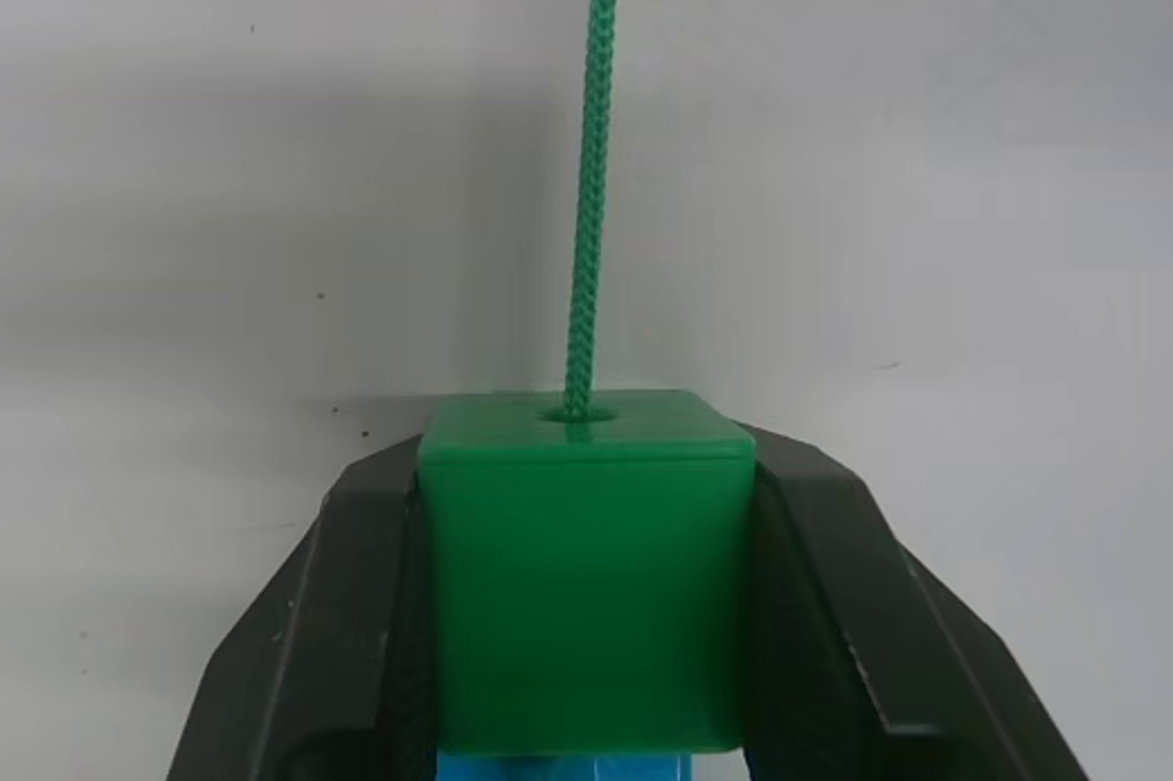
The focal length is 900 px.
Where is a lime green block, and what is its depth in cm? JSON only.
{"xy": [591, 541], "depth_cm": 7.5}
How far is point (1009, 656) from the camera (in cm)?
6.1
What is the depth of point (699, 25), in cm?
9.6
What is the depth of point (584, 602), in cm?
7.6
